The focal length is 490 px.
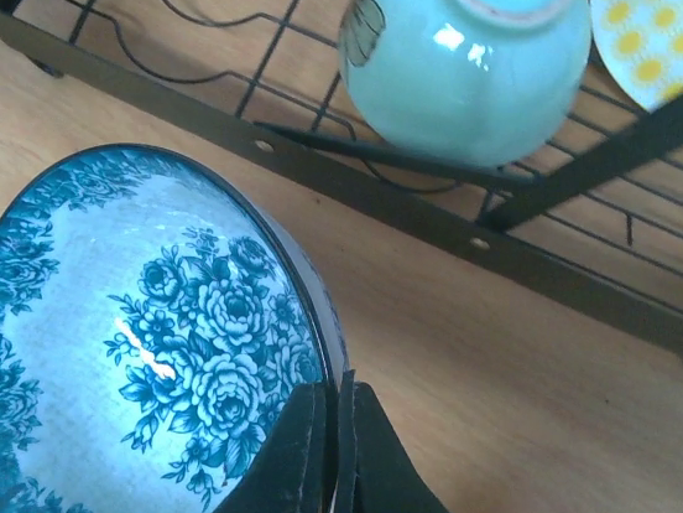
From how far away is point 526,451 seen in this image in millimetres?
240

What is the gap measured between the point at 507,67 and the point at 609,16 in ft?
0.32

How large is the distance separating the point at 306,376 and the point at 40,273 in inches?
3.33

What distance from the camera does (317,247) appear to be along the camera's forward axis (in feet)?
0.81

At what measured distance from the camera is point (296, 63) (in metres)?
0.26

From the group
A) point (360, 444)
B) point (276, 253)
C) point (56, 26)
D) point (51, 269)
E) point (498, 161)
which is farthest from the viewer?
point (56, 26)

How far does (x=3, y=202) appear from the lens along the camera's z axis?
0.24 metres

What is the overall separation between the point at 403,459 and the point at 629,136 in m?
0.09

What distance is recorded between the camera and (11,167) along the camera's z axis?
239 mm

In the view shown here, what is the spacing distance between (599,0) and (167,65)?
0.745ft

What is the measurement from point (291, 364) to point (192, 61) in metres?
0.19

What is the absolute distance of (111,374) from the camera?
6.18 inches

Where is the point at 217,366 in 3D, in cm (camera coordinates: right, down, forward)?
(-3.9, 3.5, 15.4)

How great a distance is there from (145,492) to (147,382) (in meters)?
0.03

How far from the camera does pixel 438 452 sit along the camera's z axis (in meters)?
0.24

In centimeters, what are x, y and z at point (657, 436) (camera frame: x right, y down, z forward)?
(15.6, 8.9, 24.6)

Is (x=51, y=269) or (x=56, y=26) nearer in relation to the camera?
(x=51, y=269)

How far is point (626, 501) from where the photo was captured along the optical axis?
0.788ft

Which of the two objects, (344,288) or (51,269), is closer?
(51,269)

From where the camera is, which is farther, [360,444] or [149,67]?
[149,67]

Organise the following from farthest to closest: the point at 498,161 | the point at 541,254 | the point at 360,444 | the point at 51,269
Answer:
the point at 498,161, the point at 541,254, the point at 51,269, the point at 360,444

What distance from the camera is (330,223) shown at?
9.78 inches

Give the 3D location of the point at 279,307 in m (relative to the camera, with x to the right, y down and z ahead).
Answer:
(-0.018, 0.014, 0.138)
